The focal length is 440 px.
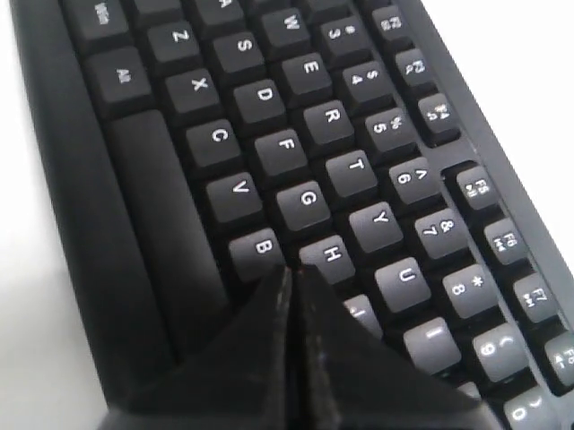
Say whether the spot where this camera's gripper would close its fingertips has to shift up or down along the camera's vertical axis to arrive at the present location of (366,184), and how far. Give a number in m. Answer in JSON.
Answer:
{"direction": "up", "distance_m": 0.038}

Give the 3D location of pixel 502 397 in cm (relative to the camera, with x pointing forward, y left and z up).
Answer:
(12.8, -6.2, -5.8)

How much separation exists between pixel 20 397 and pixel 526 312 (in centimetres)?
14.8

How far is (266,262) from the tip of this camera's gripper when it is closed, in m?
0.018

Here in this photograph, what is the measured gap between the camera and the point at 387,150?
14.5cm

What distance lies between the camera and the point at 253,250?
0.424 feet

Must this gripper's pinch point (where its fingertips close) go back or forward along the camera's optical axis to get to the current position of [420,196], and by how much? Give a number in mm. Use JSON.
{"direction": "forward", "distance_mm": 22}

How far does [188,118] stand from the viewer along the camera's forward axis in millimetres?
139

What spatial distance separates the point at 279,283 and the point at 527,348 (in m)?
0.085

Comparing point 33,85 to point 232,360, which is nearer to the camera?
point 232,360

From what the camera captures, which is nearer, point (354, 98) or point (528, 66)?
point (354, 98)

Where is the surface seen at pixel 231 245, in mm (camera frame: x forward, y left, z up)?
(129, 16, -14)

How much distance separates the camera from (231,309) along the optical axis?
12.4 cm

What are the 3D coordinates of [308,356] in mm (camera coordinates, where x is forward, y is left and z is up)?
(73, -4, -26)

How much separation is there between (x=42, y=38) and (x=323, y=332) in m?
0.129

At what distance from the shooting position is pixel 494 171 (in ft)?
0.496

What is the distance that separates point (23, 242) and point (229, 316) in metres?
0.068

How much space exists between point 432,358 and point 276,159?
0.074m

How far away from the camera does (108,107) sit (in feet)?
0.448

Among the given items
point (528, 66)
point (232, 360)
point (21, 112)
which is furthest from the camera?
point (528, 66)

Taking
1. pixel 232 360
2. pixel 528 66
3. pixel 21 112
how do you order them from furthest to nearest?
1. pixel 528 66
2. pixel 21 112
3. pixel 232 360

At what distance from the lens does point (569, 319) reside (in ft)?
0.456

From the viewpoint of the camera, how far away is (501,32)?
20.0 cm

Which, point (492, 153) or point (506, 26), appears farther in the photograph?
point (506, 26)

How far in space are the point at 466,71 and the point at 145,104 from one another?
0.440ft

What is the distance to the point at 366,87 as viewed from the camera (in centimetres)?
15.1

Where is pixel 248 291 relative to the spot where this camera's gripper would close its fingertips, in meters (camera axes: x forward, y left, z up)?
(0.006, 0.012, 0.007)
